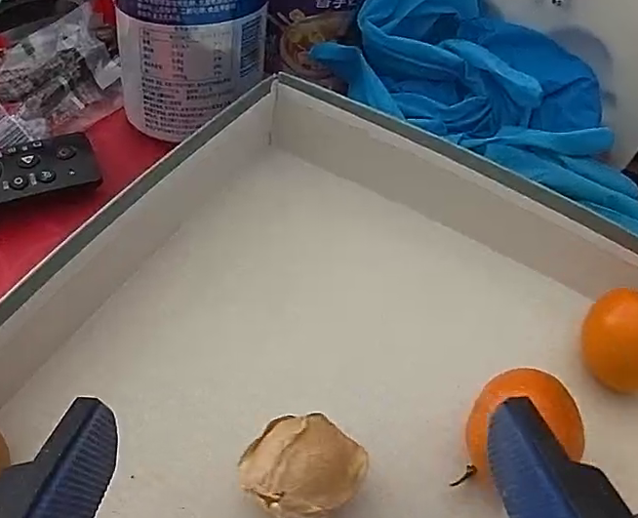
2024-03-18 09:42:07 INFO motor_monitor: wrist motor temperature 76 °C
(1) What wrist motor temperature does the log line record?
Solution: The log line records a wrist motor temperature of 76 °C.
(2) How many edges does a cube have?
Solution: Twelve edges
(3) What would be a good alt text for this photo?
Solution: A gripper reaches into a shallow open box holding round fruit and a papery tan object, with household clutter behind it.
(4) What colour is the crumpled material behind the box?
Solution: Bright blue
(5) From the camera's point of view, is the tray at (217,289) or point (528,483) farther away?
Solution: The tray at (217,289).
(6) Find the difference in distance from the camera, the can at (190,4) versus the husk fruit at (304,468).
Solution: About 6.6 centimeters.
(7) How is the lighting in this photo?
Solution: Soft and fairly even
